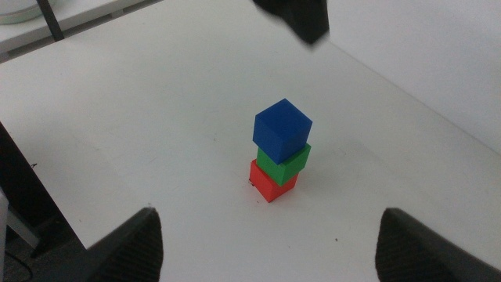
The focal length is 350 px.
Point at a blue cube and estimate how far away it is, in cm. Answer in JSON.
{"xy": [282, 124], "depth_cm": 42.4}
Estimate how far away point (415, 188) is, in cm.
57.0
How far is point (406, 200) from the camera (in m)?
0.555
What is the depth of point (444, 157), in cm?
61.5
